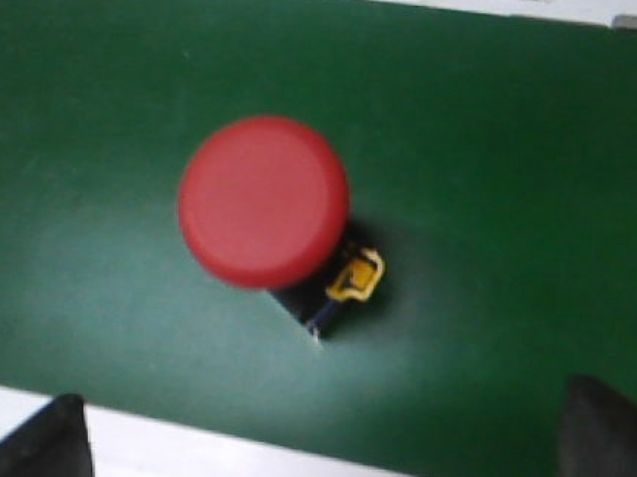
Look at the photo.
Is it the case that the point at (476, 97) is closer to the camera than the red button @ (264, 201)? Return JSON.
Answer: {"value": false}
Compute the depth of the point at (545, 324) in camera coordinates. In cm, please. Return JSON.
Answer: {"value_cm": 21.6}
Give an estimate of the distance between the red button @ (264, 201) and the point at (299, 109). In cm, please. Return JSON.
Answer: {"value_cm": 9.0}
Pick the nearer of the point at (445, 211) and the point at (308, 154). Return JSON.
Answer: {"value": "point at (308, 154)"}
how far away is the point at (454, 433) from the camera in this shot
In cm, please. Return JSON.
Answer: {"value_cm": 21.1}
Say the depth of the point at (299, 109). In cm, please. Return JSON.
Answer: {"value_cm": 24.0}
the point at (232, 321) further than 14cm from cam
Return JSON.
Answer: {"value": true}
